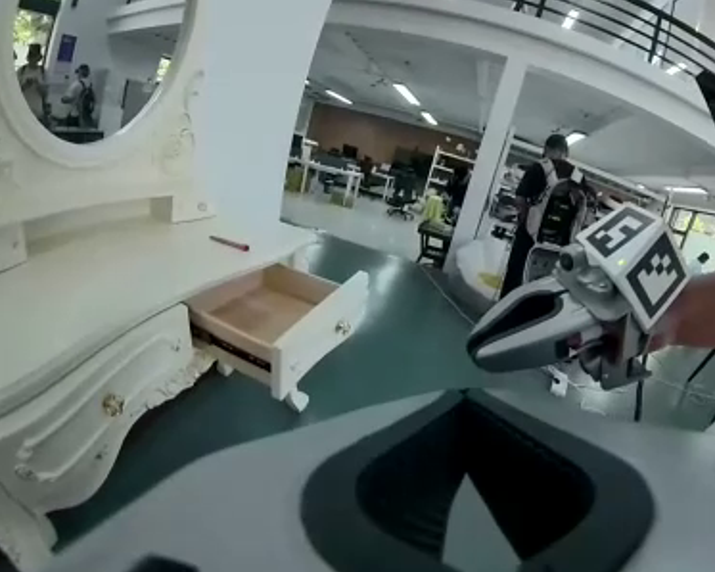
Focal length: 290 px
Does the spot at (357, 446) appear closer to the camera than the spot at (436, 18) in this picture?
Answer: Yes
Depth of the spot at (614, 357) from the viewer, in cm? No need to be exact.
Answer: Roughly 17 centimetres
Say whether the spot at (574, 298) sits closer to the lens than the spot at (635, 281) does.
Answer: No
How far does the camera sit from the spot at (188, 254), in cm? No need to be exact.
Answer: Roughly 68 centimetres
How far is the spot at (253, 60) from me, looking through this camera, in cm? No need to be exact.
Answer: Roughly 93 centimetres
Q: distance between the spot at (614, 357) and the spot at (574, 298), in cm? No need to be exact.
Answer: Roughly 6 centimetres
